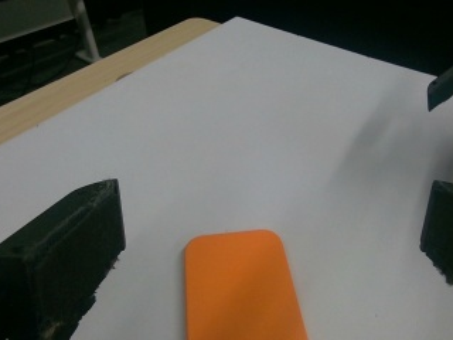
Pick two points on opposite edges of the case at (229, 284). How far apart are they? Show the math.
Physical size: about 7.5 cm
Edge pixels: (184, 284), (293, 284)
Size in pixels = 293 - 184 = 109 px
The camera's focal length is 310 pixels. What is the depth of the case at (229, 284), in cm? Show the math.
Depth = focal length * physical size / size in pixels = 310 * 7.5 / 109 = 21.3 cm
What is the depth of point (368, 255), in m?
0.248
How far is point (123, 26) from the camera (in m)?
2.047
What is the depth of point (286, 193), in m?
0.286
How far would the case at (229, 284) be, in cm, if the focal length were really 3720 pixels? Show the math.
Depth = focal length * physical size / size in pixels = 3720 * 7.5 / 109 = 256.0 cm
